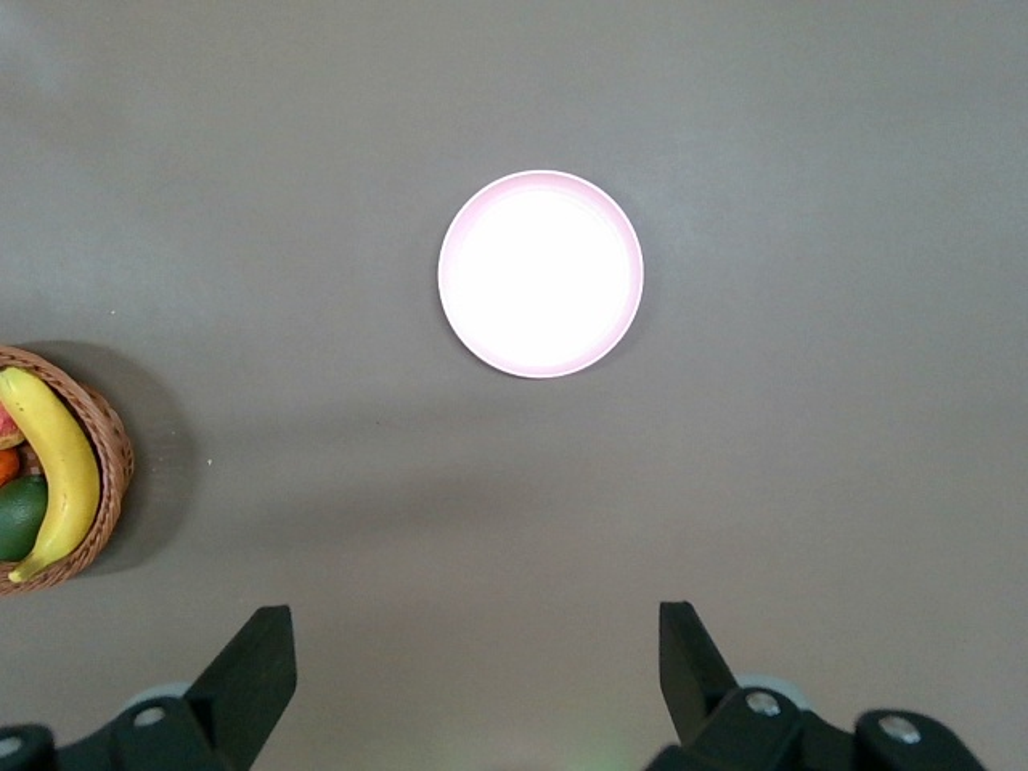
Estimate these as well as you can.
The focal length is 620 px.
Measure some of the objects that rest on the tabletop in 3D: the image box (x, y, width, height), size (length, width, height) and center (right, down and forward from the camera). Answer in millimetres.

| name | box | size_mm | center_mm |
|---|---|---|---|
| pink plate | [439, 170, 205, 207] | [191, 189, 21] | [27, -106, 608] |

